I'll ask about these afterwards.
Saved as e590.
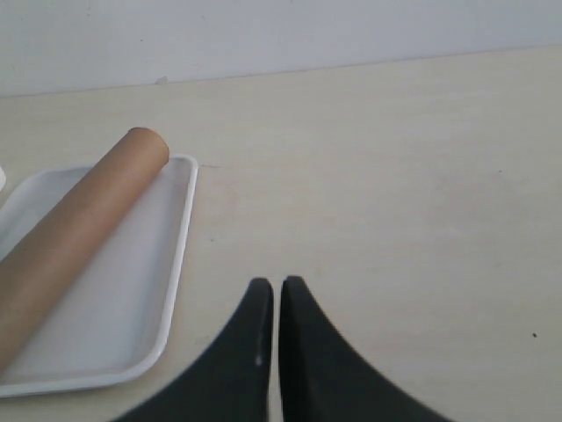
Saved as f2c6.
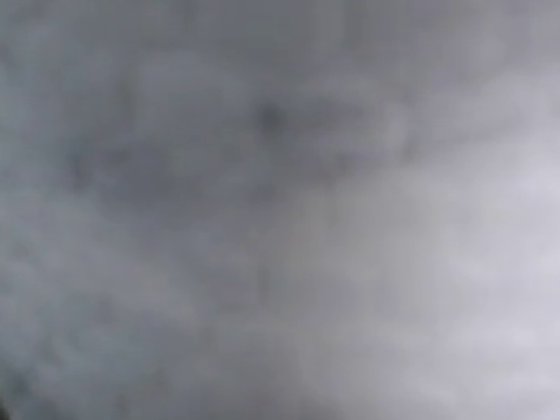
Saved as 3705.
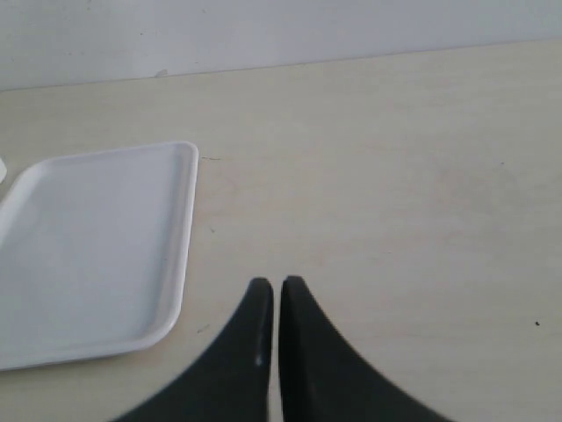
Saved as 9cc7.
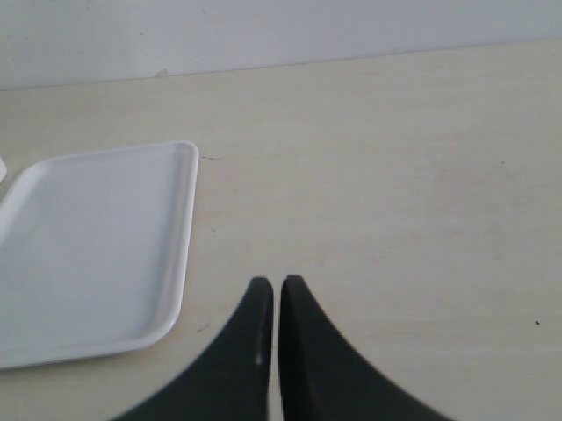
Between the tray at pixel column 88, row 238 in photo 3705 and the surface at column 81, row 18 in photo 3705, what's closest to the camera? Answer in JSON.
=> {"estimate": "tray at pixel column 88, row 238 in photo 3705"}
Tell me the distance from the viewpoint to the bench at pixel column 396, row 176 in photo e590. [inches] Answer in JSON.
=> {"estimate_in": 17}
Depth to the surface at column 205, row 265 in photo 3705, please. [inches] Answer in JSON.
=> {"estimate_in": 14}
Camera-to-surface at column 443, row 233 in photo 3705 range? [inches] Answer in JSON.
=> {"estimate_in": 14}
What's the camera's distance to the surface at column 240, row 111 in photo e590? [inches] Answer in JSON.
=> {"estimate_in": 23}
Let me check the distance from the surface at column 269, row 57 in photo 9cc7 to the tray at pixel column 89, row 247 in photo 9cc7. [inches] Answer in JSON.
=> {"estimate_in": 16}
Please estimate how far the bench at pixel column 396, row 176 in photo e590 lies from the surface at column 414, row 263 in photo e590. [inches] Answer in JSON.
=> {"estimate_in": 5}
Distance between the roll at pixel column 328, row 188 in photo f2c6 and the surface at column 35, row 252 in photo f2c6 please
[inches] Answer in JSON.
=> {"estimate_in": 1}
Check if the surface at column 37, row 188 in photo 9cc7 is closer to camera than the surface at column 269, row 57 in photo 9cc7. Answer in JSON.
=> {"estimate": true}
